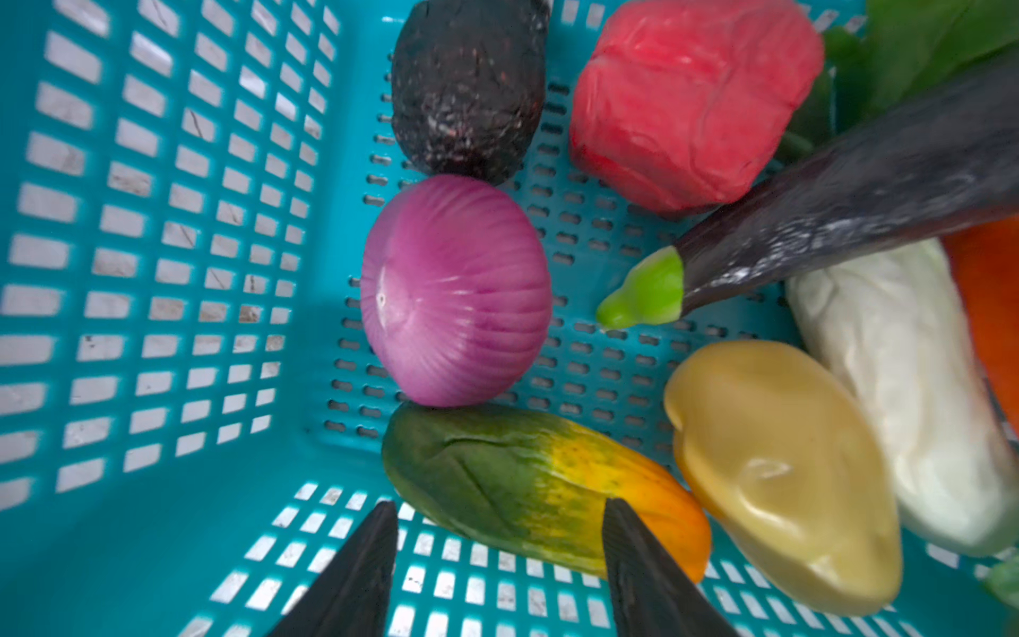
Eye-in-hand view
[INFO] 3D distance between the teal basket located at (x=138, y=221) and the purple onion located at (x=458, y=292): 9 cm.
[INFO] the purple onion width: 6 cm.
